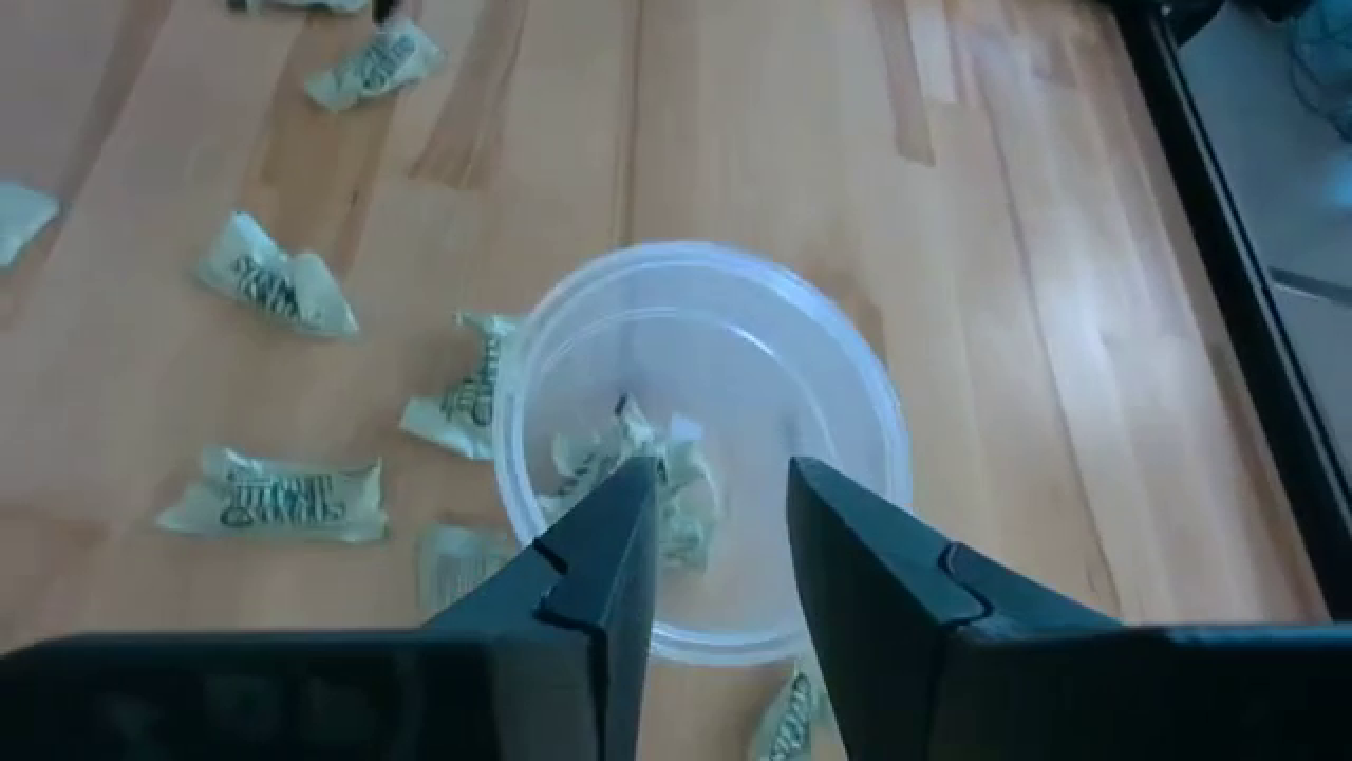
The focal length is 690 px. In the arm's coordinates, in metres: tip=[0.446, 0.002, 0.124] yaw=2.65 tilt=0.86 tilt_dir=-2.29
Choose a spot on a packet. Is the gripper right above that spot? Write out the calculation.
Packet: pixel (256, 497)
Going straight down, the gripper lands at: (602, 611)
Gap right in the image ≈ -0.105 m
Gap up in the image ≈ 0.025 m
Image right, in the arm's axes = (cos(yaw), sin(yaw)) = (cos(2.65), sin(2.65)) = (-0.882, 0.472)
Image up, in the arm's axes = (-sin(yaw), cos(yaw)) = (-0.472, -0.882)
Move = gap right × image right + gap up × image up = -0.105 × (-0.882, 0.472) + 0.025 × (-0.472, -0.882) = (0.081, -0.072) m
Goal = tip + move = (0.446, 0.002) + (0.081, -0.072) = (0.527, -0.070) m
Length of the move = √(0.081² + (-0.072)²) = 0.108 m
Lined up (within 0.02 m)? 0.108 ≥ 0.02, so no
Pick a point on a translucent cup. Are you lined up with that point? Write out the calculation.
Translucent cup: pixel (683, 326)
Going straight down, the gripper lands at: (602, 611)
Gap right in the image ≈ 0.010 m
Gap up in the image ≈ 0.075 m
Image right, in the arm's axes = (cos(yaw), sin(yaw)) = (cos(2.65), sin(2.65)) = (-0.882, 0.472)
Image up, in the arm's axes = (-sin(yaw), cos(yaw)) = (-0.472, -0.882)
Move = gap right × image right + gap up × image up = 0.010 × (-0.882, 0.472) + 0.075 × (-0.472, -0.882) = (-0.044, -0.061) m
Goal = tip + move = (0.446, 0.002) + (-0.044, -0.061) = (0.402, -0.059) m
Length of the move = √((-0.044)² + (-0.061)²) = 0.075 m
Lined up (within 0.02 m)? 0.075 ≥ 0.02, so no
